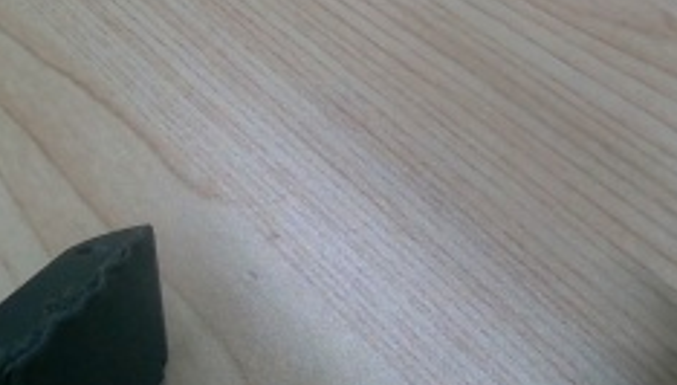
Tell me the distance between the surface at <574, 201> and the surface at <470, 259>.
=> 0.9 inches
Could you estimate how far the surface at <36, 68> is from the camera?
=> 5.2 inches
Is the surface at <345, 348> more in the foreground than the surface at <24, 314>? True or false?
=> false
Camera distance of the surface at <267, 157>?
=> 4.7 inches
